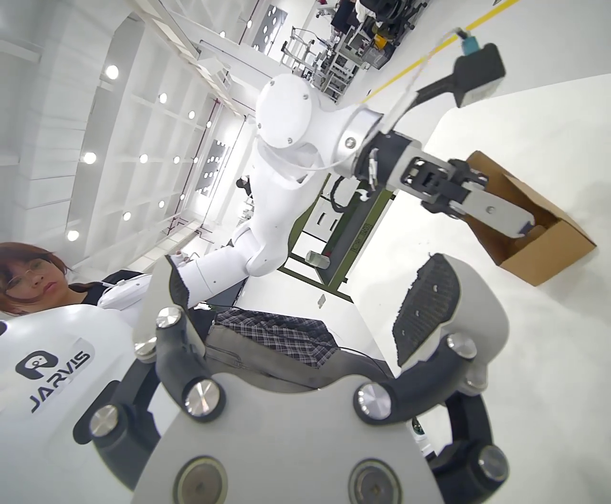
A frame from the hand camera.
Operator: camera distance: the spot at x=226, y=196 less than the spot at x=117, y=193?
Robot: No.
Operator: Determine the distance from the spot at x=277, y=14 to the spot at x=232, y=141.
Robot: distance from the spot at x=277, y=14 to the spot at x=232, y=141 is roughly 314 cm
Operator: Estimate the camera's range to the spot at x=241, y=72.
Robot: The distance between the lens and the spot at x=241, y=72 is 460 cm.
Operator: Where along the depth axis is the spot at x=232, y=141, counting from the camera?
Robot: The z-distance from the camera to the spot at x=232, y=141 is 594 cm.
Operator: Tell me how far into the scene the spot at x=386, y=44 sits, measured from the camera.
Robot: The spot at x=386, y=44 sits 308 cm from the camera.
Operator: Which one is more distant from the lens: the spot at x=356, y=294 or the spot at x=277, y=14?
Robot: When the spot at x=356, y=294 and the spot at x=277, y=14 are compared by camera distance, the farther is the spot at x=277, y=14.
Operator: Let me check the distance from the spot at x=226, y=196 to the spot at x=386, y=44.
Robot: The 3D distance between the spot at x=226, y=196 and the spot at x=386, y=44 comes to 468 cm.
